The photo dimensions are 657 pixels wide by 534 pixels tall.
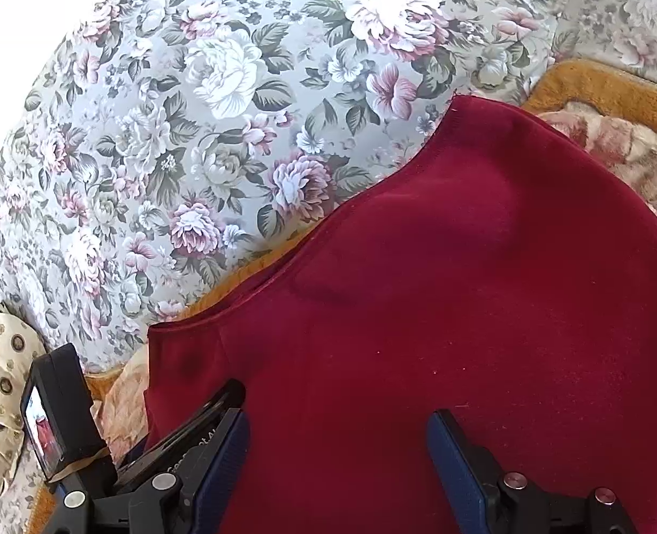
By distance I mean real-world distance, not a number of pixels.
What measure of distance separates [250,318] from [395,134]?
0.884 feet

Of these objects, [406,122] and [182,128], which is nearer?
[406,122]

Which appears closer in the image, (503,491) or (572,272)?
(503,491)

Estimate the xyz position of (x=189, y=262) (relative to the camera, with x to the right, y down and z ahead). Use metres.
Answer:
(-0.194, -0.011, 0.437)

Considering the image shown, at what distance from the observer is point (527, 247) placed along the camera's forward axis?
0.436ft

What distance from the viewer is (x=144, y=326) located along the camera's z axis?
48.8 centimetres

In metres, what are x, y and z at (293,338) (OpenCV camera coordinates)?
(-0.022, 0.045, 0.206)

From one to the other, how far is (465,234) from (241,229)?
1.053 ft

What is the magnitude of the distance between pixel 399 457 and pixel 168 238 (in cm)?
41.9

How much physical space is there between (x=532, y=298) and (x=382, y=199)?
3.46 inches

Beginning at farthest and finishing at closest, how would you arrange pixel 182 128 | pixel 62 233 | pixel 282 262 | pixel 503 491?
pixel 62 233, pixel 182 128, pixel 282 262, pixel 503 491

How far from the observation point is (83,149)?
1.328ft

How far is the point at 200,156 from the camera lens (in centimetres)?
39.3

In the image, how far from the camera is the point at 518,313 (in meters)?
0.125

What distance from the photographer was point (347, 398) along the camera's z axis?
15.3cm

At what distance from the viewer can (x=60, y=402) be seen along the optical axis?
113mm

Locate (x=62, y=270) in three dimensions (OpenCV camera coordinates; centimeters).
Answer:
(-50.3, -2.2, 48.1)

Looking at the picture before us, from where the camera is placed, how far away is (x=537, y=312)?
119 mm

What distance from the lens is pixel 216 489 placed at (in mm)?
72

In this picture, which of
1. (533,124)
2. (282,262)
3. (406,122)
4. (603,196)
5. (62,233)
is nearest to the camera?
(603,196)

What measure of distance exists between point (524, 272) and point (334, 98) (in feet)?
1.017

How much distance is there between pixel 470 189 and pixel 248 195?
0.301 m

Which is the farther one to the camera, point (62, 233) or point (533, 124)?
point (62, 233)
